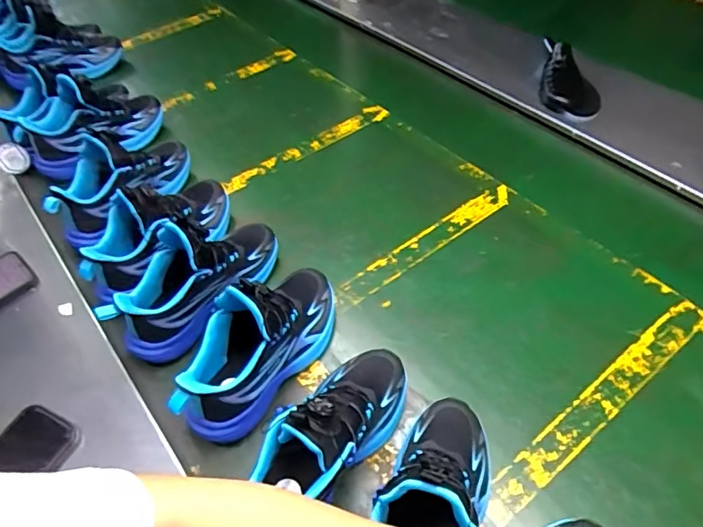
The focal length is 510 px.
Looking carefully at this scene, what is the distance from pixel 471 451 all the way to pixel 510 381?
5.10 inches

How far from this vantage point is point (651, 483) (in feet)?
1.739

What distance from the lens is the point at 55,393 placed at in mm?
641

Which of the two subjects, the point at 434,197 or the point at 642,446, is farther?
the point at 434,197

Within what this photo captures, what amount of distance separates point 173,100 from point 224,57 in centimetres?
17.3

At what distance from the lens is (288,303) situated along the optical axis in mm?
607

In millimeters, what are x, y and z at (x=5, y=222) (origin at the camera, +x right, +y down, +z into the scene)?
(-536, -64, 767)

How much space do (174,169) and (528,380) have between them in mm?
596

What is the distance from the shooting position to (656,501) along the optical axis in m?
0.519

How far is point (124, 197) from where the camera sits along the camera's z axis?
0.621 m

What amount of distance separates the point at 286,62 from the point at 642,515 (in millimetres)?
976

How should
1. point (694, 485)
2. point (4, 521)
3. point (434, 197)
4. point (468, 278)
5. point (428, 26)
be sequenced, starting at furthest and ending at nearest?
point (428, 26), point (434, 197), point (468, 278), point (694, 485), point (4, 521)

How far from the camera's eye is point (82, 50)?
1.026 m

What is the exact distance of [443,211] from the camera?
2.570 feet

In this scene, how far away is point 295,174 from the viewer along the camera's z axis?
0.858m

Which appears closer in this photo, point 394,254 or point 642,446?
point 642,446

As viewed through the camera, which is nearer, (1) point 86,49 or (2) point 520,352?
(2) point 520,352

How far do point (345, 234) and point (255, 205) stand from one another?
15.1cm

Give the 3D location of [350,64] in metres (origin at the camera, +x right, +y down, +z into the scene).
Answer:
(-0.003, -0.515, 1.323)

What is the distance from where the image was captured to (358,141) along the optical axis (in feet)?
3.013

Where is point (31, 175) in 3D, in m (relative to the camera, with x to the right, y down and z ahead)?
(-0.558, -0.153, 0.867)

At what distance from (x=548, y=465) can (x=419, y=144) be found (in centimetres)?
55.4

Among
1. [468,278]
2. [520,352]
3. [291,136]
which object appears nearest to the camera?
[520,352]
